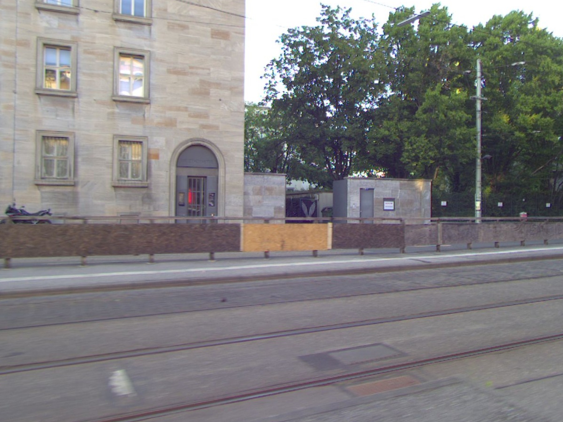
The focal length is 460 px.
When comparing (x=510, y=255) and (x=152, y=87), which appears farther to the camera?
(x=152, y=87)

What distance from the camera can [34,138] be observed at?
21.8m

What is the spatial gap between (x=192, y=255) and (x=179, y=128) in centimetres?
1362

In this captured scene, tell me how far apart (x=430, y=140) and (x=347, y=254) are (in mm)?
18740

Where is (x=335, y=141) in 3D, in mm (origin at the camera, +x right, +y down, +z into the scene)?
(4059, -5000, 34465)

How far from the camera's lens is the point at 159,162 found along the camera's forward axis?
23763 millimetres

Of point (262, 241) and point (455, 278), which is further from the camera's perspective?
point (262, 241)

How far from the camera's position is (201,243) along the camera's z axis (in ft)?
37.1

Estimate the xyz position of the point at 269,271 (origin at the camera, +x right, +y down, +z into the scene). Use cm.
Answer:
(-24, 118, 947)

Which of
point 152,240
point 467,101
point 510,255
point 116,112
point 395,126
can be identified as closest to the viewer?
point 152,240

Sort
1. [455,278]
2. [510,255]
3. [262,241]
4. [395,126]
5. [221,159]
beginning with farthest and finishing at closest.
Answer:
[395,126] → [221,159] → [510,255] → [262,241] → [455,278]

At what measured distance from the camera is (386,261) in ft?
35.7

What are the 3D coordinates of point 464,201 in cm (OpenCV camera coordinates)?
(1273, -65, 3186)

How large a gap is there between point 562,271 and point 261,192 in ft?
57.5

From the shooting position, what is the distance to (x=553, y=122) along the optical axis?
33.5 m

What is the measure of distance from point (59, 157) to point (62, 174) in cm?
80

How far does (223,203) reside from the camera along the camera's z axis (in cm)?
2489

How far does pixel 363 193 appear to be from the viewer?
28149 mm

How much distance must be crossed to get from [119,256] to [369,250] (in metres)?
6.91

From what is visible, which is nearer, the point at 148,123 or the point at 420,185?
the point at 148,123

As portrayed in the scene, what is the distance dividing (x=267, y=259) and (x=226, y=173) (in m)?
14.4

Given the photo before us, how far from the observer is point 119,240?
1056cm

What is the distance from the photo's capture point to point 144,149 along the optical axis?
77.0 feet
